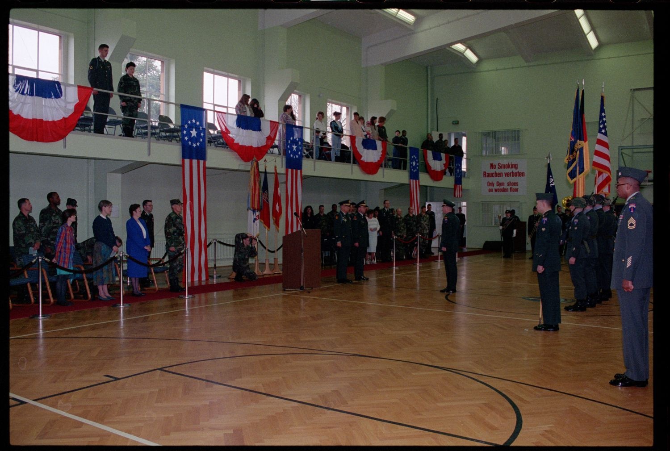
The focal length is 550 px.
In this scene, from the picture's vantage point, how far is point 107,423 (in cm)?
403

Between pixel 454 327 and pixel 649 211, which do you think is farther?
pixel 454 327

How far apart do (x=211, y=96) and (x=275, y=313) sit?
9451 millimetres

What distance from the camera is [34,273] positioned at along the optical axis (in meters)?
8.98

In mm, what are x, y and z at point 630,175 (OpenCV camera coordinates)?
(2743, -466, 5105)

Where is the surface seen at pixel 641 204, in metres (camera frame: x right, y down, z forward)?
(2.77, -0.19, 4.97)

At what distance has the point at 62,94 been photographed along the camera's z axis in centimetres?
974

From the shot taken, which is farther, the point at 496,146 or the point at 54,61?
the point at 496,146

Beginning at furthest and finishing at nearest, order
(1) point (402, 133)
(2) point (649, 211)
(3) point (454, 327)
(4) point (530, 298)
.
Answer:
1. (1) point (402, 133)
2. (4) point (530, 298)
3. (3) point (454, 327)
4. (2) point (649, 211)

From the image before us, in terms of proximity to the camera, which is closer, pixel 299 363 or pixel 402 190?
pixel 299 363

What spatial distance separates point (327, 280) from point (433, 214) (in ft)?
28.8

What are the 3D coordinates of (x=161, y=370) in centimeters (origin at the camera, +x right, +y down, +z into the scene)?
(-172, 143, 545)

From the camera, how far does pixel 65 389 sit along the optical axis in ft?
15.8

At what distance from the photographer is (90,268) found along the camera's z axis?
8.76 meters

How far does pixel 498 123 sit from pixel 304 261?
16.9 m

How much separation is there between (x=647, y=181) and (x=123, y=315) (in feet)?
62.6

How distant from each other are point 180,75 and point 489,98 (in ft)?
50.5

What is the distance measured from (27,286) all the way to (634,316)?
8.79m

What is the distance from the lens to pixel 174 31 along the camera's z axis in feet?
48.8

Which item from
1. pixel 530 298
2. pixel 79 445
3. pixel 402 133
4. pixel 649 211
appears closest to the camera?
pixel 79 445

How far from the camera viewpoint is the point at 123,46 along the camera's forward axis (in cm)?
1273

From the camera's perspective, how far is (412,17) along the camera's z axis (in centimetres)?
1933

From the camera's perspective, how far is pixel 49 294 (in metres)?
8.89
